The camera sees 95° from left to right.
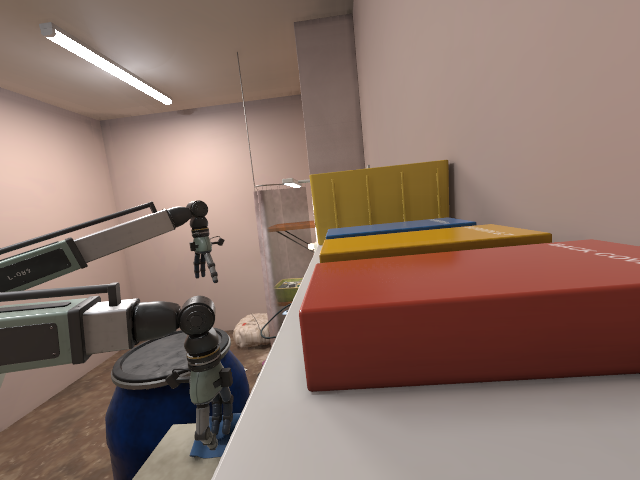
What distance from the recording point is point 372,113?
137.4 centimetres

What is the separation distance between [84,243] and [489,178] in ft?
3.215

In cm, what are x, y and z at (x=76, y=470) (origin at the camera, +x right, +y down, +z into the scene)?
(-138.9, 131.5, 168.7)

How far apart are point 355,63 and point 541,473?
2.139m

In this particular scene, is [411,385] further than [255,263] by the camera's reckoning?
No

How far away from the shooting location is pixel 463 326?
0.366 ft

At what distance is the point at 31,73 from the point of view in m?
2.135

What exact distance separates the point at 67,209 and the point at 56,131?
718mm

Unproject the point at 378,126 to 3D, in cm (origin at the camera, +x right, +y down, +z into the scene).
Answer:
(24.4, -47.4, 123.5)

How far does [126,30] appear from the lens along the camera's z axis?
1.766 m

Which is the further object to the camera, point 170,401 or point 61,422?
point 61,422

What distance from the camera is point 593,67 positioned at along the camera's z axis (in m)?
0.217

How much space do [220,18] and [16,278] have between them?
5.709 ft

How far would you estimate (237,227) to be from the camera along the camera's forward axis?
3298mm

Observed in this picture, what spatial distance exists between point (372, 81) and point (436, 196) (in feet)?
3.269

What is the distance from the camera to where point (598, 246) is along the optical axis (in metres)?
0.168

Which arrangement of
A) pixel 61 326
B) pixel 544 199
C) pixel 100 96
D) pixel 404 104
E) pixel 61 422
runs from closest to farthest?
pixel 544 199, pixel 61 326, pixel 404 104, pixel 61 422, pixel 100 96

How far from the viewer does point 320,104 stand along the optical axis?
1904mm

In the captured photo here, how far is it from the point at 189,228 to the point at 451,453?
3586 mm

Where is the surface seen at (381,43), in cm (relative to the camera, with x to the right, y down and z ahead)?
(20.9, -66.8, 100.4)

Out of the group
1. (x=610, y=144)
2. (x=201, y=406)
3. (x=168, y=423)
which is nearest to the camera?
(x=610, y=144)

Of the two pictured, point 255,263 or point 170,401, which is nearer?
point 170,401

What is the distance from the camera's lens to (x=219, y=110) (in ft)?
10.313
